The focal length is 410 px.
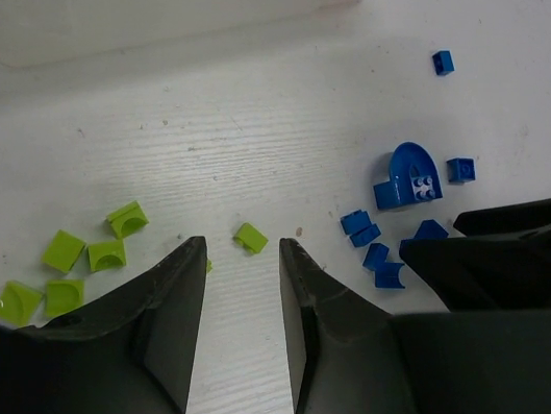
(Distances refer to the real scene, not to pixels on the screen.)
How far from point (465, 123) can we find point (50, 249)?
0.288 m

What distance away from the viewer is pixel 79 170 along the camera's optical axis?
0.201 meters

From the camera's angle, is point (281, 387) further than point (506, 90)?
No

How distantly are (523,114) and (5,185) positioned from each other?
0.369 metres

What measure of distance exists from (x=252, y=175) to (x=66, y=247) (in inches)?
4.14

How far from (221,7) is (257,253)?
0.129 m

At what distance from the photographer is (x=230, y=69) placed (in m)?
0.240

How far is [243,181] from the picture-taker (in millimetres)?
234

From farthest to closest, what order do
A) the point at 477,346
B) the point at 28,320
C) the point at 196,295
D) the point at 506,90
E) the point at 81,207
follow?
the point at 506,90
the point at 81,207
the point at 28,320
the point at 196,295
the point at 477,346

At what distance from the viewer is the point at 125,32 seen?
0.193m

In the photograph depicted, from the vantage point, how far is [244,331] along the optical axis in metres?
0.222

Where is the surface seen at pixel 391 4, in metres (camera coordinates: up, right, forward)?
(0.148, 0.084, 0.297)

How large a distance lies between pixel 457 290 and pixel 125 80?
0.695 ft

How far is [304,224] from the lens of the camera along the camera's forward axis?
0.805 feet

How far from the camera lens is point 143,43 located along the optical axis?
21.3 cm

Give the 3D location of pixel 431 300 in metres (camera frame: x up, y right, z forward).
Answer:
(-0.062, 0.104, 0.274)

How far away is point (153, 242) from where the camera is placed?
21.0 cm

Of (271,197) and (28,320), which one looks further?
(271,197)

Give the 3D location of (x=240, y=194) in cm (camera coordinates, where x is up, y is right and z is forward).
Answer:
(0.7, -2.0, 23.2)

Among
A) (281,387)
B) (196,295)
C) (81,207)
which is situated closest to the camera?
(196,295)

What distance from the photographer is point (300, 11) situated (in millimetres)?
256

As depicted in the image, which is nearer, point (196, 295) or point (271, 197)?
point (196, 295)

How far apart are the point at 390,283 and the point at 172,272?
7.22 inches
